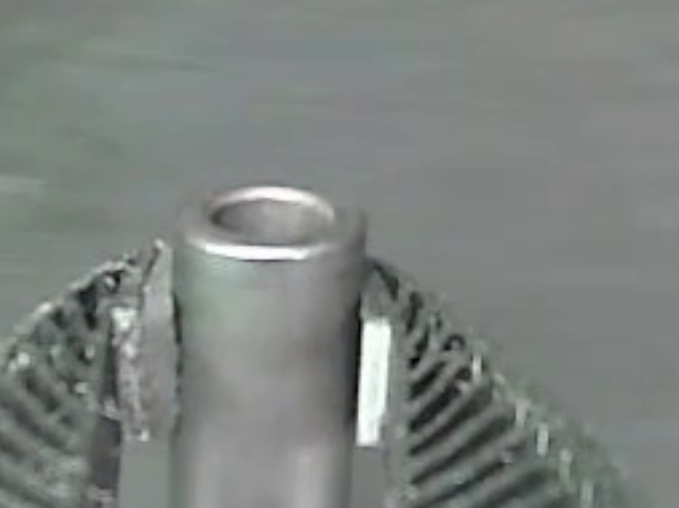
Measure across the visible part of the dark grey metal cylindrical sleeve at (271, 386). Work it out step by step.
Real size ≈ 1.9 cm
Endpoints: (181, 385), (357, 387)
Apparent size = √((357 - 181)² + (387 - 385)²) = 176 px
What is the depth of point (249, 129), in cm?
18.4
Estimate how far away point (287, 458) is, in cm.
12.5
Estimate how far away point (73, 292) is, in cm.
12.2
